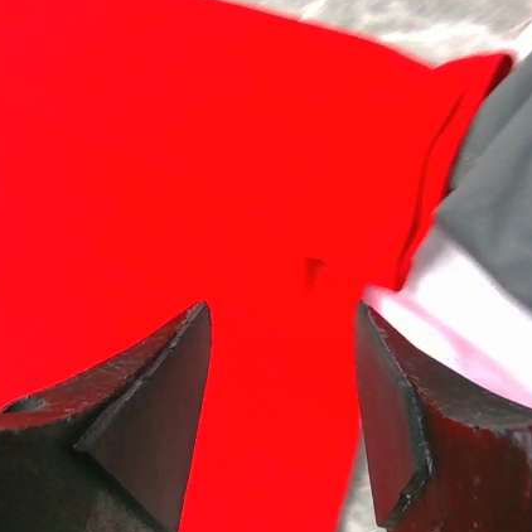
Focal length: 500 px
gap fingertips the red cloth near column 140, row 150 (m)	0.192
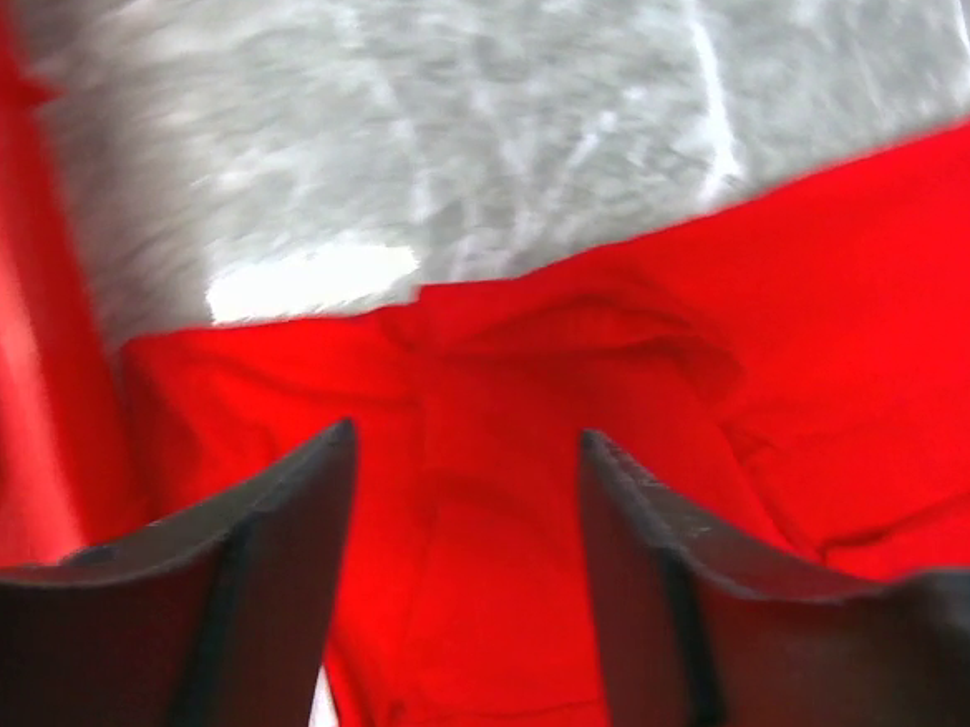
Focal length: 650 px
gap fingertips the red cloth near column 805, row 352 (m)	0.175
